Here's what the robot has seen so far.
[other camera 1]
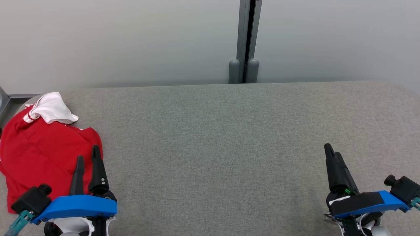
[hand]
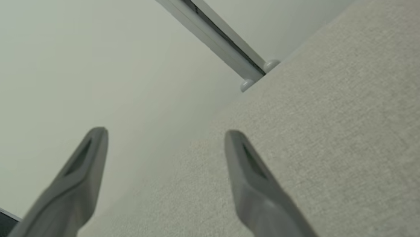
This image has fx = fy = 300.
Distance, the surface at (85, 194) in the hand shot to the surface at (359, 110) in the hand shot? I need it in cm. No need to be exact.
22 centimeters

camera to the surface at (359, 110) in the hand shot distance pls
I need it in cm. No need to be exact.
24 centimeters

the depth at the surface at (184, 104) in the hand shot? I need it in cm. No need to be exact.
76 centimeters

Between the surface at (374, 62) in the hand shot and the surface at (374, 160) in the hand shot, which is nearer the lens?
the surface at (374, 160) in the hand shot

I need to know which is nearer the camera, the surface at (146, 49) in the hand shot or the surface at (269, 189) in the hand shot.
the surface at (269, 189) in the hand shot

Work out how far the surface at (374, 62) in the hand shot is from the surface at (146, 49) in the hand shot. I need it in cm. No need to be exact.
51 centimeters

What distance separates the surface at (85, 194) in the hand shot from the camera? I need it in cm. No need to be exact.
8 centimeters

